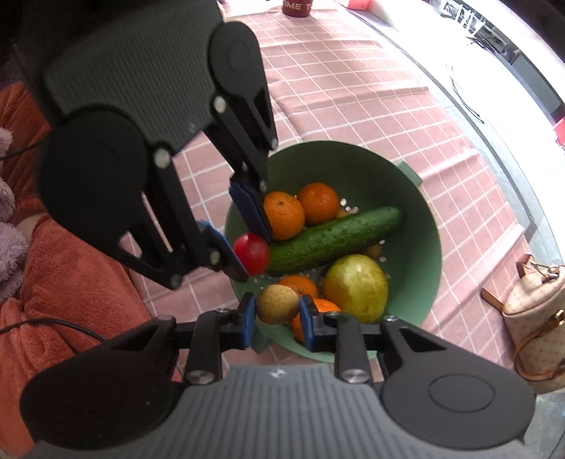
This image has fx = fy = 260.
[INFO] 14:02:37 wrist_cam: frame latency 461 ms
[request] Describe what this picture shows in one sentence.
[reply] Two black robotic grippers hold small round produce over a green colander of fruit and vegetables on a pink checked cloth.
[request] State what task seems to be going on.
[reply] Moving produce into or out of a colander
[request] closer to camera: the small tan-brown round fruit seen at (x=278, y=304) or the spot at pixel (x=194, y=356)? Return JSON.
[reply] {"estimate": "spot at pixel (x=194, y=356)"}
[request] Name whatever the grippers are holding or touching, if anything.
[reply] A small red tomato and a small tan-brown round fruit
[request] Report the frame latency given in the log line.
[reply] The frame latency is 461 ms.
